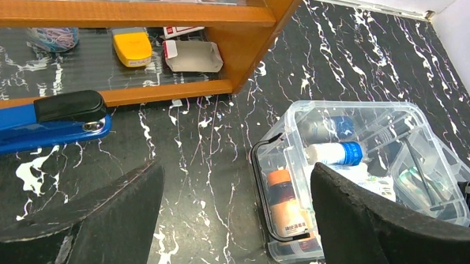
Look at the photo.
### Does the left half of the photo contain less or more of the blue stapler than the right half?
more

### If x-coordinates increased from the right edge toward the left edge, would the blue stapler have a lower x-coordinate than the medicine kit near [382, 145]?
no

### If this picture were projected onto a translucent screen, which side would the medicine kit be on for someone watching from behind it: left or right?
left

